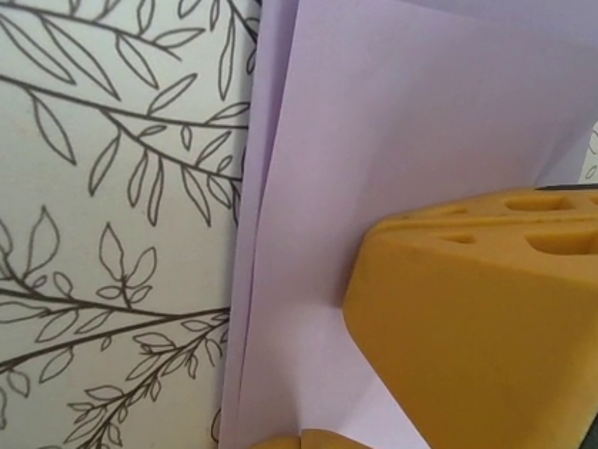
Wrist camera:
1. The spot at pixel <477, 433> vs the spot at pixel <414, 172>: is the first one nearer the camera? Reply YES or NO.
YES
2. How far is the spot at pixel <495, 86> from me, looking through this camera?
9.5 cm
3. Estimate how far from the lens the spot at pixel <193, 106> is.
6.4 cm
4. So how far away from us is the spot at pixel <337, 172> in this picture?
7.9 cm
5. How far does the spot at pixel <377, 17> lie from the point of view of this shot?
7.5 cm
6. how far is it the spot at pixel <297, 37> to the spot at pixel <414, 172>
3.0 cm
